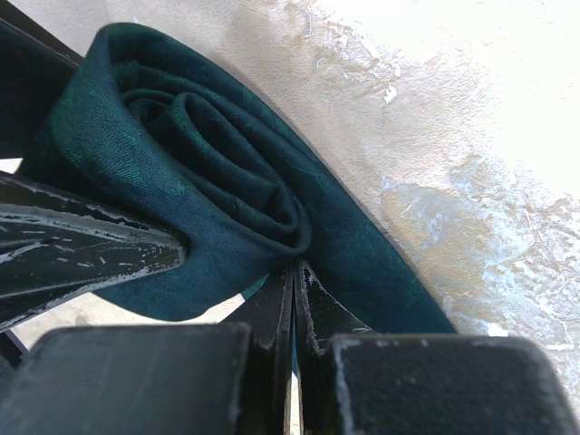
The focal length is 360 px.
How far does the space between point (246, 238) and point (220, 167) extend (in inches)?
1.03

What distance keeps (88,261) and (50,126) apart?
0.036 metres

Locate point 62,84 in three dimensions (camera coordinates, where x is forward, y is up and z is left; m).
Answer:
(0.113, 0.044, 0.075)

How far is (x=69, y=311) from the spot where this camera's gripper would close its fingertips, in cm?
17.7

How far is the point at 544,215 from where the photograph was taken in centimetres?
11.7

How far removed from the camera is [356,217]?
5.37 inches

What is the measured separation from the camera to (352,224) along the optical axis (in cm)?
13.7

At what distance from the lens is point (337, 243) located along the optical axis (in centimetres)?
14.0

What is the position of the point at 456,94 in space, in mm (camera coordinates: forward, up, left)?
(119, 43, -53)

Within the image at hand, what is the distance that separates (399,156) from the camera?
130mm

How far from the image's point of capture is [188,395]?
0.030 m

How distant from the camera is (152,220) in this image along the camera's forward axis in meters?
0.099

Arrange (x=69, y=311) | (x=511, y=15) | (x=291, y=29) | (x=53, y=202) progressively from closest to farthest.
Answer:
(x=53, y=202) < (x=511, y=15) < (x=291, y=29) < (x=69, y=311)

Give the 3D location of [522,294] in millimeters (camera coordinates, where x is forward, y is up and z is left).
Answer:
(125, -25, -80)

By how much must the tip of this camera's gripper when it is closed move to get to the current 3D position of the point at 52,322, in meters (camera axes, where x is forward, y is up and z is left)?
(0.096, -0.051, 0.169)

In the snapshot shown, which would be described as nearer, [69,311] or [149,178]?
[149,178]

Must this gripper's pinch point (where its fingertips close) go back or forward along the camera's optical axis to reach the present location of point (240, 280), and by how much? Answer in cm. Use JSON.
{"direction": "back", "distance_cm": 3.0}

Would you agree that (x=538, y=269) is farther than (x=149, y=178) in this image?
Yes

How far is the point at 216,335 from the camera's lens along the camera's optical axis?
0.033m

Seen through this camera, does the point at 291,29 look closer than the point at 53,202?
No

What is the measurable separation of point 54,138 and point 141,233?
0.106ft

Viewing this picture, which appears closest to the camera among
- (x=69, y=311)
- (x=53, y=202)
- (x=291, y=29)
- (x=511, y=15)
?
(x=53, y=202)

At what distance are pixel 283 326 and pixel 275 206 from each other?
64mm

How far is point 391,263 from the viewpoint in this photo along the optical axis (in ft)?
0.445

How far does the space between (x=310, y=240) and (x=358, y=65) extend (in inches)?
2.67

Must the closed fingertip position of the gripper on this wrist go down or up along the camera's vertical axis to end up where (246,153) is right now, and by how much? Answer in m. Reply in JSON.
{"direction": "up", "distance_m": 0.043}

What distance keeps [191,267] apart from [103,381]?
0.277 ft
